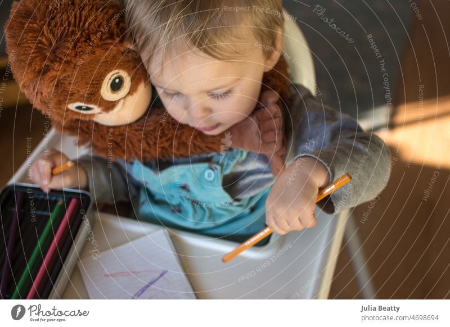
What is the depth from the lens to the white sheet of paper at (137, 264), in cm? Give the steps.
Edge pixels: (78, 266), (182, 266)
Real size across the line of sight: about 10.0 cm
Apparent size = 182 - 78 = 104 px
Focal length: about 430 px
Distance = focal length * real size / apparent size = 430 * 10.0 / 104 = 41.3 cm
